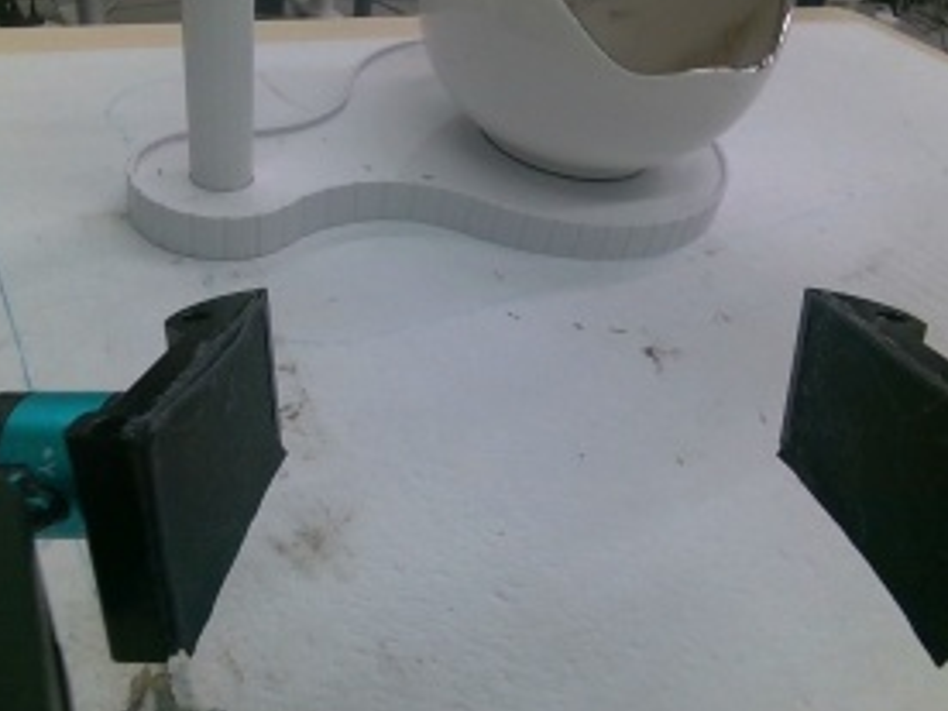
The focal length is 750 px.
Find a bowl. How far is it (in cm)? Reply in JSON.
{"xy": [592, 118], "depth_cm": 24.9}
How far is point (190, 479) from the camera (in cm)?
7.8
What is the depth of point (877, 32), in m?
0.61
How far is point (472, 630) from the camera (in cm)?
16.1
